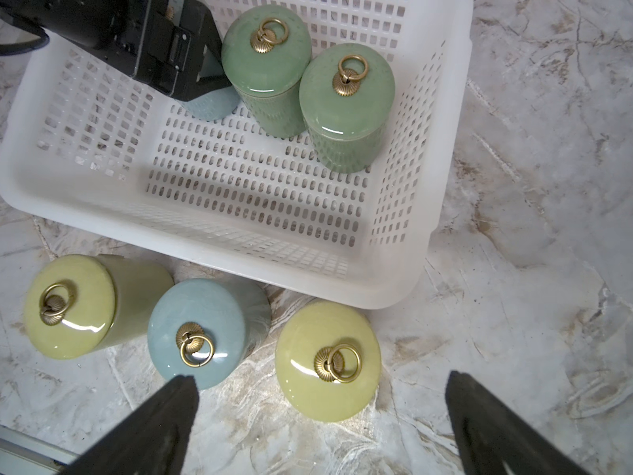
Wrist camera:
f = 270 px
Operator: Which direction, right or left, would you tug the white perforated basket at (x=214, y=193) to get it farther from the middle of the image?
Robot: Left.
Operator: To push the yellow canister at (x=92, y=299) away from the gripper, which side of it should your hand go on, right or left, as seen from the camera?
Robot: Right.
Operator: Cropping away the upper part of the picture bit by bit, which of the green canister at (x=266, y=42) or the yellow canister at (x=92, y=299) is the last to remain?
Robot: The yellow canister.
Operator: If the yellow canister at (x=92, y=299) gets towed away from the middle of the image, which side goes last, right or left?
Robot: Right.
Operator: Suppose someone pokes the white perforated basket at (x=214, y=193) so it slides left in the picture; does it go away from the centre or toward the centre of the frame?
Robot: Away from the centre.
